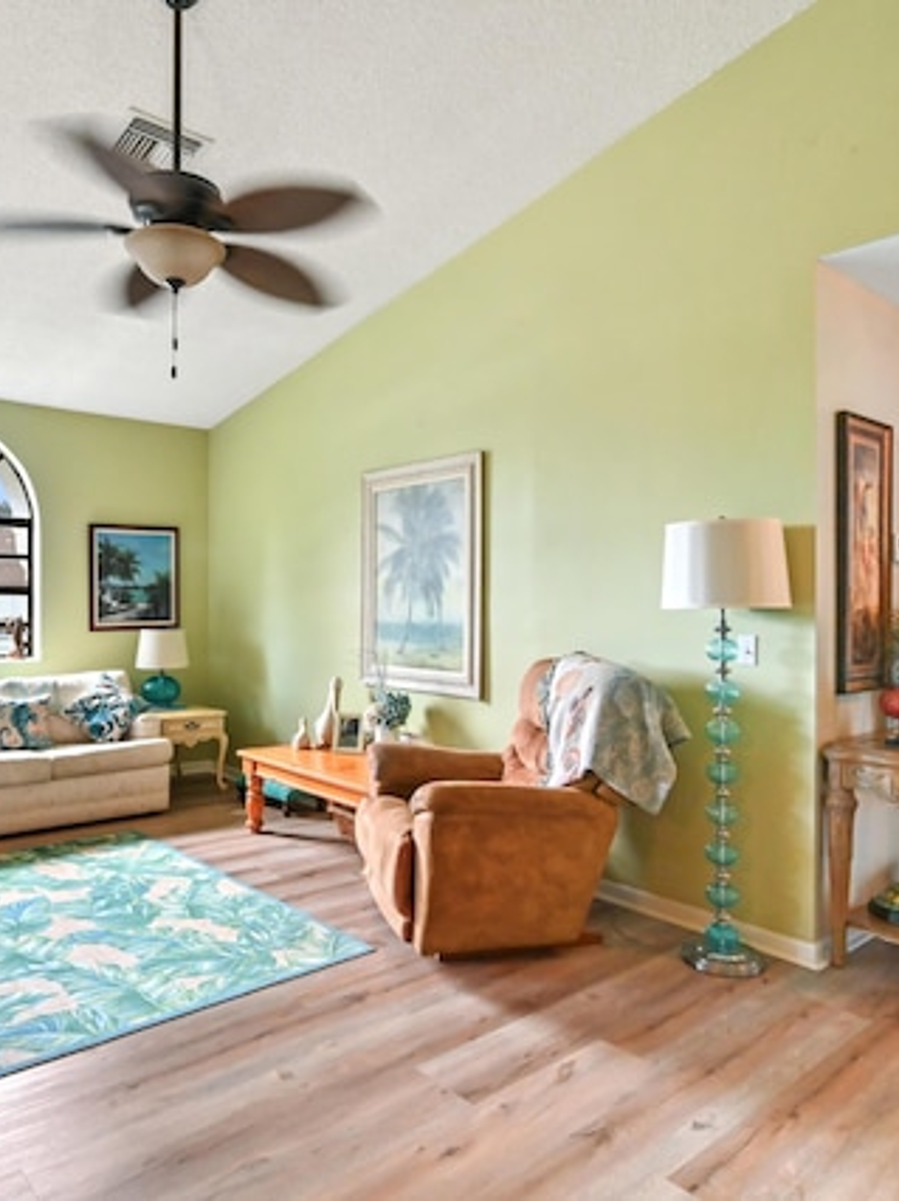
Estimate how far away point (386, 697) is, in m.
4.76
